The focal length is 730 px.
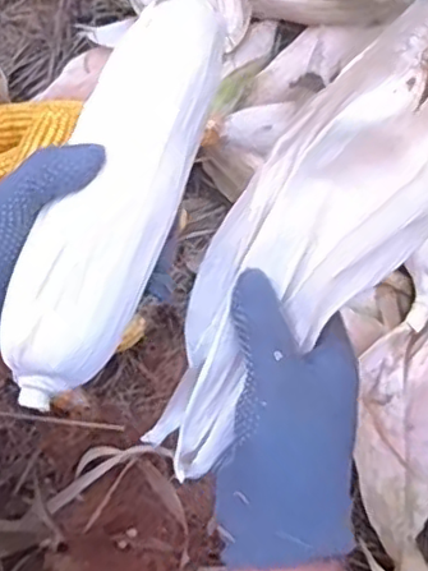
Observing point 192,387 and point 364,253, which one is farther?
point 192,387

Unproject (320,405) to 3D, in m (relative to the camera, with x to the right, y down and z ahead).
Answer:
(0.048, 0.054, 0.357)

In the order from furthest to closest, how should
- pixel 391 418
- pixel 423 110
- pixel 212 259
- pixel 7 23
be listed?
pixel 7 23, pixel 391 418, pixel 212 259, pixel 423 110

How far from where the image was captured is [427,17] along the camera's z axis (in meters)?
0.311

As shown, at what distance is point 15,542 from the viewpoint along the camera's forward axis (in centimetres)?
70.3

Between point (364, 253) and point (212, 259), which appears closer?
point (364, 253)

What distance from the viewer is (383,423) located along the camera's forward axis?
0.771 metres

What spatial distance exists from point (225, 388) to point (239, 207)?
3.64 inches

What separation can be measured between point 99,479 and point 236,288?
1.561 ft

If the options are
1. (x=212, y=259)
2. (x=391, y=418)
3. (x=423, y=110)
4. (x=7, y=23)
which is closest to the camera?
(x=423, y=110)

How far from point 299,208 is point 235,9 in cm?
60.1

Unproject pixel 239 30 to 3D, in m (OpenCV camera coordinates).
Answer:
(0.034, -0.320, 0.891)

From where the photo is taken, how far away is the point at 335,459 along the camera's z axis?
0.353 metres

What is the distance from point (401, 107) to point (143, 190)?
123 mm

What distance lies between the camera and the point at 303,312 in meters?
0.363

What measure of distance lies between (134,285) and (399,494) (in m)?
0.452

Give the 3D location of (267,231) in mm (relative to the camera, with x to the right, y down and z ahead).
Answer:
(26, -27, 368)

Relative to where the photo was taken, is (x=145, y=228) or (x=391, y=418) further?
(x=391, y=418)

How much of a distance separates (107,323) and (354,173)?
13.7 centimetres

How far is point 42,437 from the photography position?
30.25 inches

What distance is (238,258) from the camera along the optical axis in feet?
1.220

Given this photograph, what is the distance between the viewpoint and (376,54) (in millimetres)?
322

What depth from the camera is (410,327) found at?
804mm
